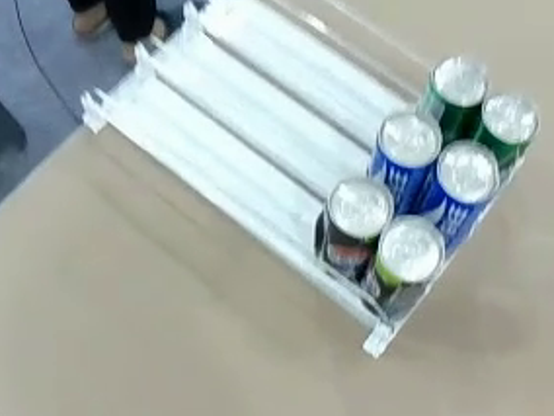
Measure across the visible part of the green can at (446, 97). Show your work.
Physical size ≈ 4.9 cm
Edges: (426, 93), (481, 106)
Apparent size = √((481 − 426)² + (106 − 93)²) = 57 px
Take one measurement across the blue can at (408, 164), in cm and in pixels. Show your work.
Physical size ≈ 4.6 cm
Edges: (375, 149), (428, 173)
Apparent size = √((428 − 375)² + (173 − 149)²) = 58 px
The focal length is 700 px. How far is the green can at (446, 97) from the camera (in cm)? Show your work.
Distance from the camera = focal length × physical size ÷ apparent size = 700 × 4.9 ÷ 57 = 60.2 cm
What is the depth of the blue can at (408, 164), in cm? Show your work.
Distance from the camera = focal length × physical size ÷ apparent size = 700 × 4.6 ÷ 58 = 55.5 cm
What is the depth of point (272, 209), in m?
0.669
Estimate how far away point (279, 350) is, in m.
0.623
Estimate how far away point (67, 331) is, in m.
0.615
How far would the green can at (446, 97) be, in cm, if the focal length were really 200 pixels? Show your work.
Distance from the camera = focal length × physical size ÷ apparent size = 200 × 4.9 ÷ 57 = 17.2 cm
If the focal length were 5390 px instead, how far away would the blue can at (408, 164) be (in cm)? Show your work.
Distance from the camera = focal length × physical size ÷ apparent size = 5390 × 4.6 ÷ 58 = 427.5 cm
